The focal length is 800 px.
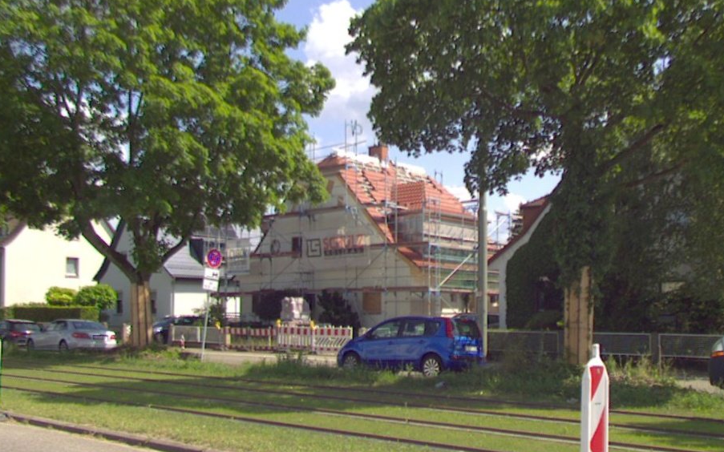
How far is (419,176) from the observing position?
47.6 metres

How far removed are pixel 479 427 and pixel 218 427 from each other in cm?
352

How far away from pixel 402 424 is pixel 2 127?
62.4 feet

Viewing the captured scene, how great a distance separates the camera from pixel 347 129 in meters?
39.7

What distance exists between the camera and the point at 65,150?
2592 cm

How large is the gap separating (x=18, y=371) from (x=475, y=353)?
43.4 ft

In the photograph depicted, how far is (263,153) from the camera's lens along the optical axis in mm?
26075

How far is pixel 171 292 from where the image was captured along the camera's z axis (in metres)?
50.3

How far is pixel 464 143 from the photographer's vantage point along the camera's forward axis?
63.5 ft

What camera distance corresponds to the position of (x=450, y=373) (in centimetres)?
1849

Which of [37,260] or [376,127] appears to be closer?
[376,127]

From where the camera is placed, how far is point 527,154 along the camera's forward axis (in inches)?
846

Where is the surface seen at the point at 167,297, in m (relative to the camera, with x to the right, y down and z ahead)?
(-12.21, 4.42, 50.50)

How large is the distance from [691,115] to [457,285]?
22.8m

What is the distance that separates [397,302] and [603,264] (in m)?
21.5

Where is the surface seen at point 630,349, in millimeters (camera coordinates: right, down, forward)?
(8132, 3609, 23710)

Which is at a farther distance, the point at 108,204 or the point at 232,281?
the point at 232,281

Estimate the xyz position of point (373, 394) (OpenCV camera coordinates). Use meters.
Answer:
(0.23, 3.25, 15.61)

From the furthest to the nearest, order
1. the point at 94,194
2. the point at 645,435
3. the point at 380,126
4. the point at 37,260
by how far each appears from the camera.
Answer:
the point at 37,260 → the point at 94,194 → the point at 380,126 → the point at 645,435

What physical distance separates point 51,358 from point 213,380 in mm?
10945

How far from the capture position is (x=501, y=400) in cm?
1432

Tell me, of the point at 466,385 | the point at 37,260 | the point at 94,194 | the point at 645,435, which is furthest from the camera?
the point at 37,260

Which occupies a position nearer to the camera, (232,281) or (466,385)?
(466,385)
